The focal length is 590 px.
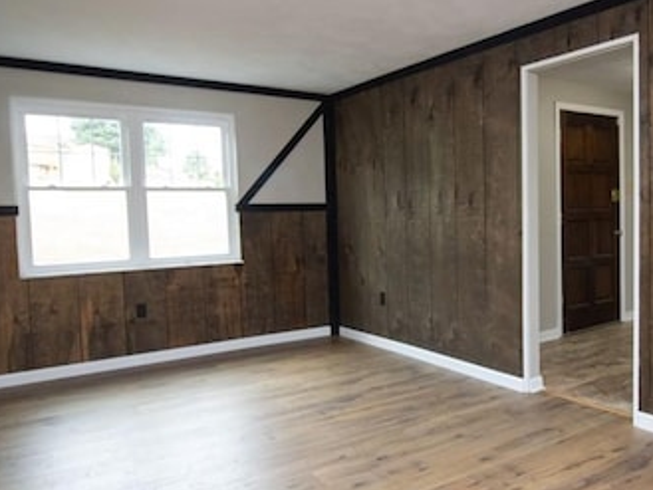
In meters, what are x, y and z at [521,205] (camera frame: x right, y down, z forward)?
(1.37, -0.28, 3.96)

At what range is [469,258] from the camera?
4.47 metres

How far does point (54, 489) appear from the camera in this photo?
9.94 feet

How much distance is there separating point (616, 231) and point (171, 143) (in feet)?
14.7

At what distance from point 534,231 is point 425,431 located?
5.26ft

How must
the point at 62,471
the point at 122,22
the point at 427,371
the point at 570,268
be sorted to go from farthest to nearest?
1. the point at 570,268
2. the point at 427,371
3. the point at 122,22
4. the point at 62,471

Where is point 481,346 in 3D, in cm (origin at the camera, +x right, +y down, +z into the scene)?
(119, 77, 436)

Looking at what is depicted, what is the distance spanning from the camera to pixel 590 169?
5.63 meters

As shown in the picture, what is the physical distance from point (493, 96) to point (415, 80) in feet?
3.15

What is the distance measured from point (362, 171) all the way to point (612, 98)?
8.92 feet

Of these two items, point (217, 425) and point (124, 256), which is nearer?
point (217, 425)

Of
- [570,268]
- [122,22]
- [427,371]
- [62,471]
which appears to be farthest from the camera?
[570,268]

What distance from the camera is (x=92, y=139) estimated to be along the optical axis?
5237 mm

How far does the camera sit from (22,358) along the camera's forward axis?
5009mm

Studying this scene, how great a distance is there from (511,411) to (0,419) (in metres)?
3.26

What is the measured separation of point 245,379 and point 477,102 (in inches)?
109

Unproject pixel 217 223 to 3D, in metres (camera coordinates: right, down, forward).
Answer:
(-0.98, -0.20, 5.76)

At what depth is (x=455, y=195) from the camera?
4.57m

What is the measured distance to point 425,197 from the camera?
491 cm

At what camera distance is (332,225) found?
6.26m

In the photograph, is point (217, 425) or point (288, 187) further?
point (288, 187)

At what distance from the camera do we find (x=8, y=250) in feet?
16.3

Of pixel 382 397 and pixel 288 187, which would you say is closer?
pixel 382 397
